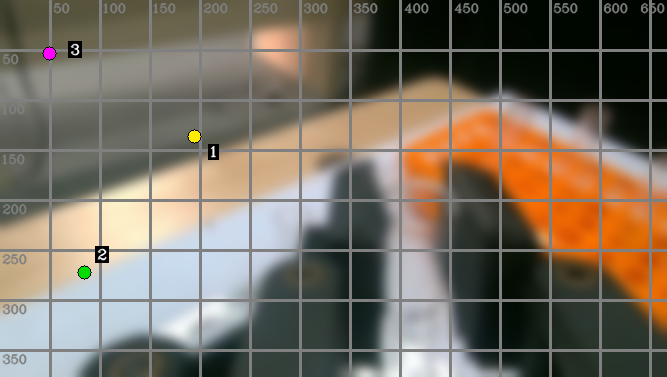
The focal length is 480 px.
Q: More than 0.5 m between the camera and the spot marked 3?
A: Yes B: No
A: A: Yes
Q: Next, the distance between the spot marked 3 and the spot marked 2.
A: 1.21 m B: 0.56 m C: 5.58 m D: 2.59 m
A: A: 1.21 m
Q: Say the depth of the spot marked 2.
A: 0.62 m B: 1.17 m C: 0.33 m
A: C: 0.33 m
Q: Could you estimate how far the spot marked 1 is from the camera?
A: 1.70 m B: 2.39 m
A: A: 1.70 m
